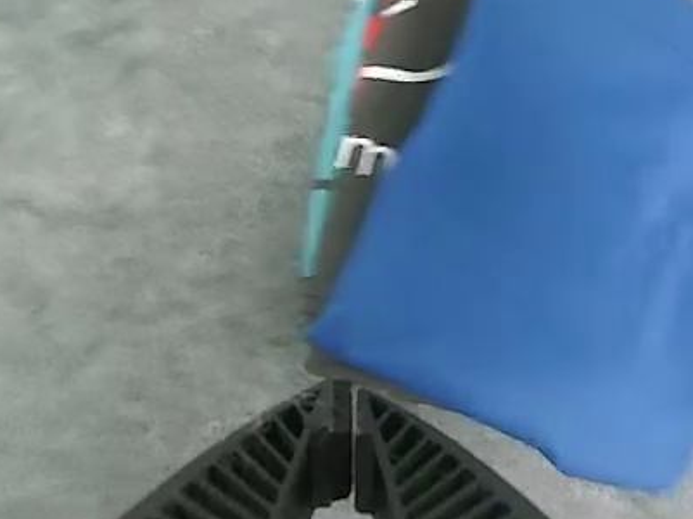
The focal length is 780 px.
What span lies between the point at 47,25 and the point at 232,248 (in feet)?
0.350

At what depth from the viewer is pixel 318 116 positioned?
1.071ft

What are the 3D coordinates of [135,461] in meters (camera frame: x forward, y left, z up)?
(0.299, 0.079, -0.076)

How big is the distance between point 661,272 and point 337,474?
0.187 metres

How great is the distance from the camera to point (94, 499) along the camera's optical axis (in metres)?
0.294

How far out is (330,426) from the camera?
0.404 feet

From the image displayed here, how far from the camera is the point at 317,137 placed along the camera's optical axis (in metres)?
0.325

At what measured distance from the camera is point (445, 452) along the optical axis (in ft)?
0.367

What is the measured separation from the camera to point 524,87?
0.269 meters

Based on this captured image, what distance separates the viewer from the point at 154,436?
0.301m

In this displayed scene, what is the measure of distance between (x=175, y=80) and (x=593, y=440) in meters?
0.208

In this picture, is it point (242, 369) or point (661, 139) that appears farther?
point (242, 369)

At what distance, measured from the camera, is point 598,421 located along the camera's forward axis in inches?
10.23

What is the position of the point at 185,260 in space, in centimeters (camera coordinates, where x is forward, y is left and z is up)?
(30.9, 6.2, 0.0)

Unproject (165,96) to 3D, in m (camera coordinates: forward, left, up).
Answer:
(0.313, 0.070, 0.064)

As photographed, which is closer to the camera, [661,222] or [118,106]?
[661,222]

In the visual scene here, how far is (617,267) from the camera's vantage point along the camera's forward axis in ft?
0.867

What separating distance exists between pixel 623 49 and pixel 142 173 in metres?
0.184

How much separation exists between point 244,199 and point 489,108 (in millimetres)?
106

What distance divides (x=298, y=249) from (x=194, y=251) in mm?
41

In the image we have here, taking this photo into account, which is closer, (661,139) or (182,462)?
(661,139)
